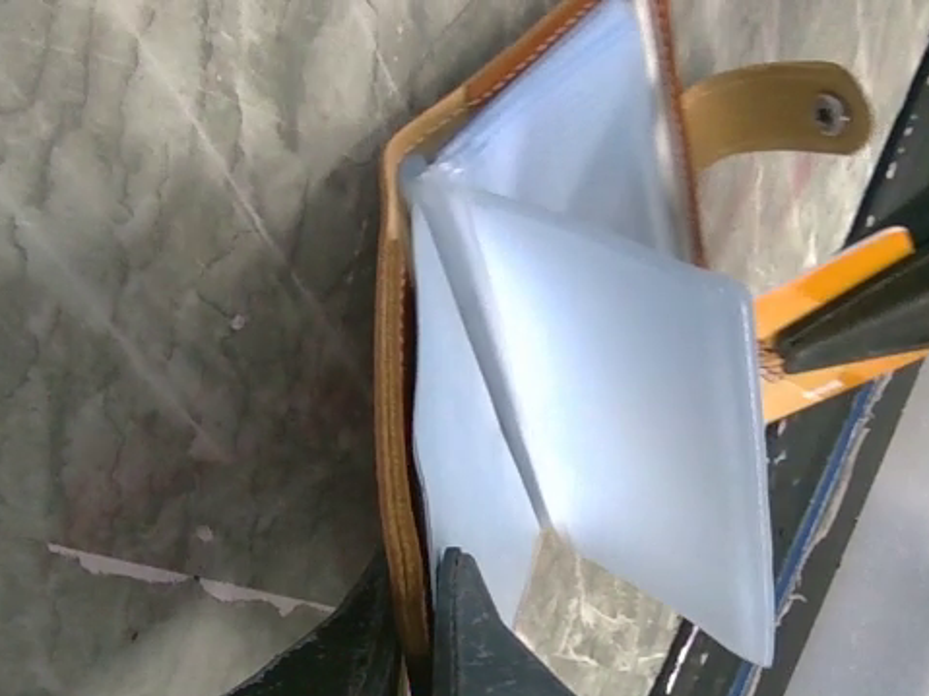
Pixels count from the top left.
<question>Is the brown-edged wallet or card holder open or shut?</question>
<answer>It is open, with its clear plastic sleeves showing.</answer>
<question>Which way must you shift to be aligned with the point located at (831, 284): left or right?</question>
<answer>right</answer>
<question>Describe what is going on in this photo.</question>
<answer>A brown-edged wallet or card holder with translucent plastic sleeves is open on a worn, grey, marbled surface. Dark gripper fingers are at its edge at the bottom of the photo, and an orange and black object is partly in view on the right.</answer>
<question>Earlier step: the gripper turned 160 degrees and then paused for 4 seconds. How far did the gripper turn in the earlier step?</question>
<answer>The gripper turned 160 degrees.</answer>
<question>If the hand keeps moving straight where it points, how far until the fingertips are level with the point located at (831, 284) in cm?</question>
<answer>approx. 3.1 centimeters</answer>
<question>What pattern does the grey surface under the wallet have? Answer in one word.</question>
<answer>Marbled</answer>
